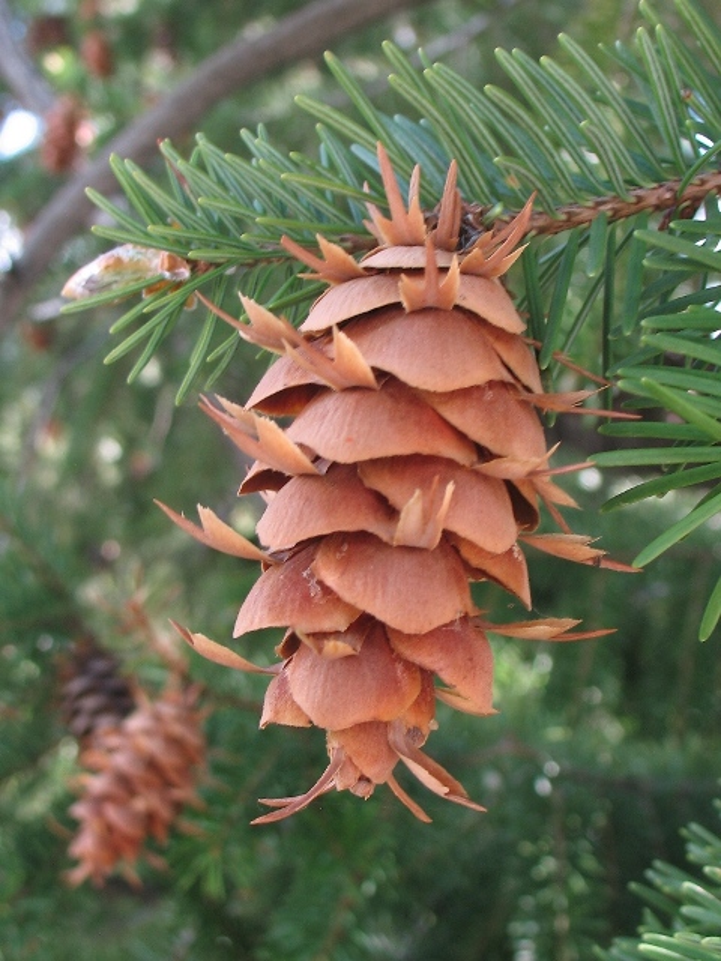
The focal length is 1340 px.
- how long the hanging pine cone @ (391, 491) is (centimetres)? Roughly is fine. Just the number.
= 6
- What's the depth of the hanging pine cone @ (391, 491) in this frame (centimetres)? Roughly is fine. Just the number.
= 14
